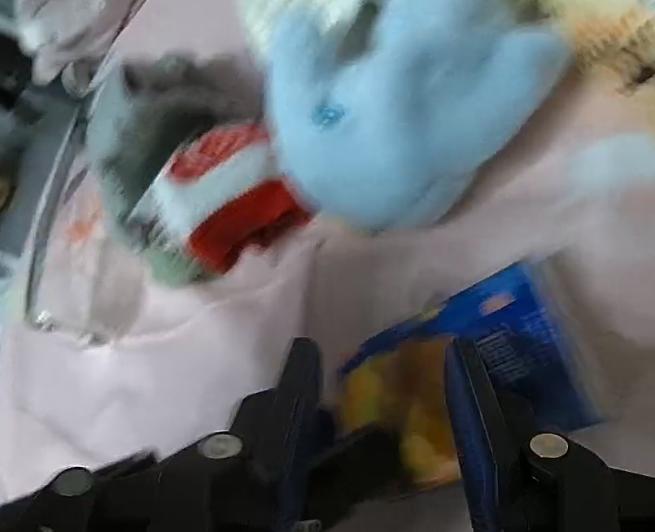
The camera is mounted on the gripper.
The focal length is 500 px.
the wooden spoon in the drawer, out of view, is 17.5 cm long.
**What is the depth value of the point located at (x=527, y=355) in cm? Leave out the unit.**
13.0

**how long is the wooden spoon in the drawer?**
the wooden spoon is 17.5 cm long.

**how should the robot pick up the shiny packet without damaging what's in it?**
grip it gently by an edge so the contents don't get crushed.

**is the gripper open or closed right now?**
it's open, with a gap between the two fingers.

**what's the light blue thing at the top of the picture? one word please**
plush

